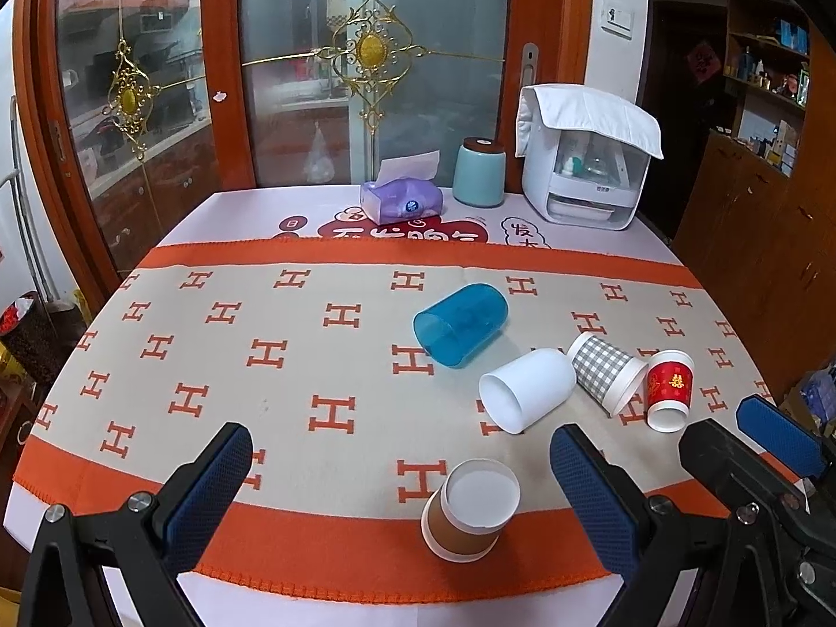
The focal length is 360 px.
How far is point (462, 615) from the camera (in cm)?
20.8
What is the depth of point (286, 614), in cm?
20.4
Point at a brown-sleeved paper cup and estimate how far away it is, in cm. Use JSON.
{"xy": [464, 517], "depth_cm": 20.3}
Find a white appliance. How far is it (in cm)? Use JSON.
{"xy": [589, 145], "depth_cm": 56.9}
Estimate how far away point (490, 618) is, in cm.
20.5
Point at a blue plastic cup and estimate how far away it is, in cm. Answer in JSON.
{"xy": [467, 319], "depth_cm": 37.7}
